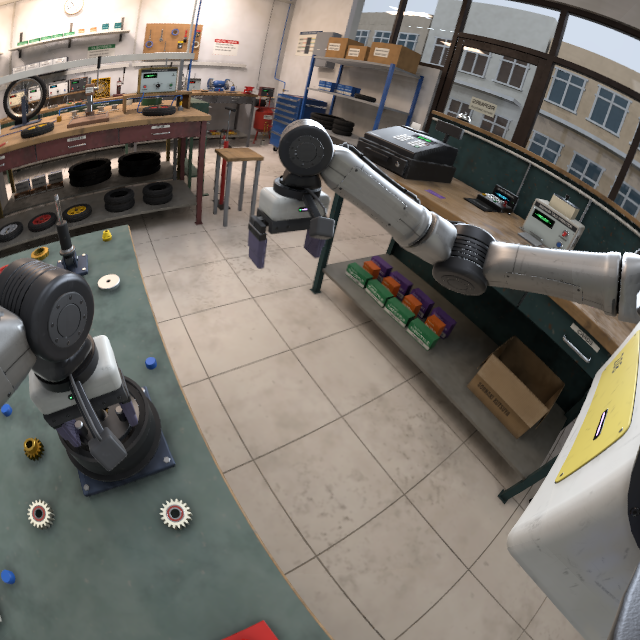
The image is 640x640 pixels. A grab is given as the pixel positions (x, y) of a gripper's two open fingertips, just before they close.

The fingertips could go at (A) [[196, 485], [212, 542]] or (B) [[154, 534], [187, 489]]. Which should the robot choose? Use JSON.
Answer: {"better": "B", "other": "misses"}

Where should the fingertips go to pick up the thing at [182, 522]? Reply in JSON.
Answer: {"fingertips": [[158, 529], [194, 501]]}

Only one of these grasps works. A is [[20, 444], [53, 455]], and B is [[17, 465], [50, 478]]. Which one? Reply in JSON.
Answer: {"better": "A", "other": "misses"}

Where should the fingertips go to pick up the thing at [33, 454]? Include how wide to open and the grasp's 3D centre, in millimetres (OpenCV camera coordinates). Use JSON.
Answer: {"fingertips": [[15, 453], [56, 447]], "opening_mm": 79, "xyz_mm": [-408, 187, 307]}

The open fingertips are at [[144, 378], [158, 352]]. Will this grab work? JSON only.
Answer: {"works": true}

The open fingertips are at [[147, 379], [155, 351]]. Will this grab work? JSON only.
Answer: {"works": true}

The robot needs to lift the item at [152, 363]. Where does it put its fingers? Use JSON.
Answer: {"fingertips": [[139, 368], [162, 361]]}

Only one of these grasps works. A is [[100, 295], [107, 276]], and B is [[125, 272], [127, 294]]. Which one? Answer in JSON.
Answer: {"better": "A", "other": "misses"}

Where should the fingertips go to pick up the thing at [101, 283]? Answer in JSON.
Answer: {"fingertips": [[94, 290], [124, 281]]}

